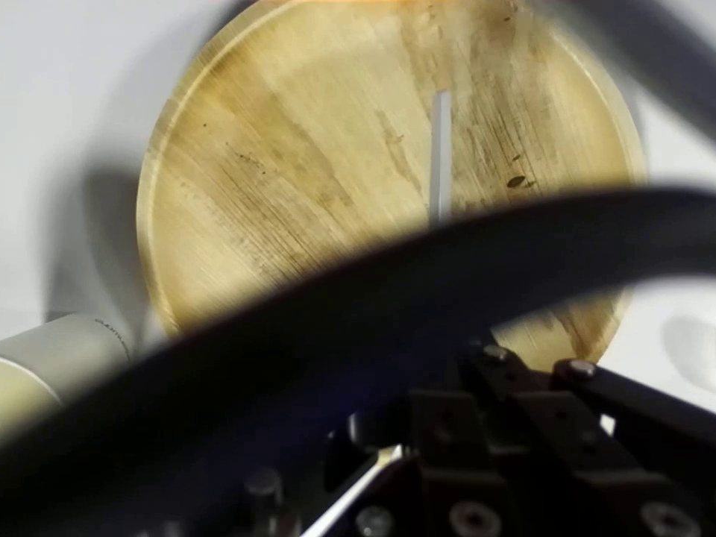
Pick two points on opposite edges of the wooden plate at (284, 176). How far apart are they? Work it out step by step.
Real size: about 22.3 cm
Opposite edges: (138, 194), (579, 46)
Apparent size = sqrt((579 - 138)^2 + (194 - 46)^2) = 465 px
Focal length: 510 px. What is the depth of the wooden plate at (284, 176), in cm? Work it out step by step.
Depth = focal length * real size / apparent size = 510 * 22.3 / 465 = 24.5 cm
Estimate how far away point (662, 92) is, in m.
0.266
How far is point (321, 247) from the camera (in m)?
0.280
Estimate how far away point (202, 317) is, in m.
0.285
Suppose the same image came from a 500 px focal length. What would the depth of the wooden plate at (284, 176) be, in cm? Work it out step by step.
Depth = focal length * real size / apparent size = 500 * 22.3 / 465 = 24.0 cm
